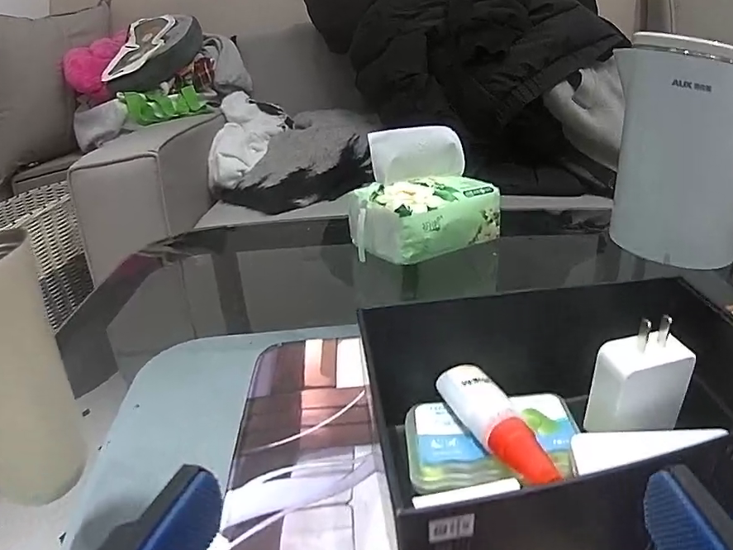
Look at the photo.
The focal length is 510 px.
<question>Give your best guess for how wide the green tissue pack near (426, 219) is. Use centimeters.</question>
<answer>14 cm</answer>
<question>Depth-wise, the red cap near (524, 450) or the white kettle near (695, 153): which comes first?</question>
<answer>The red cap</answer>
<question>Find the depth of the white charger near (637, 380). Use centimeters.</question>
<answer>21 cm</answer>
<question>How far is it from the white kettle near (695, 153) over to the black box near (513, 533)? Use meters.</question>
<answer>0.41 m</answer>
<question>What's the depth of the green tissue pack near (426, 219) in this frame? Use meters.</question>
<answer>0.43 m</answer>
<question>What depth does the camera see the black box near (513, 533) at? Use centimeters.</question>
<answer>14 cm</answer>
